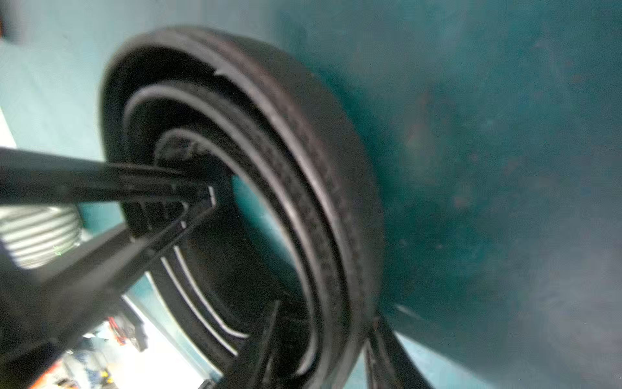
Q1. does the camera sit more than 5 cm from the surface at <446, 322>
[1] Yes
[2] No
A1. [1] Yes

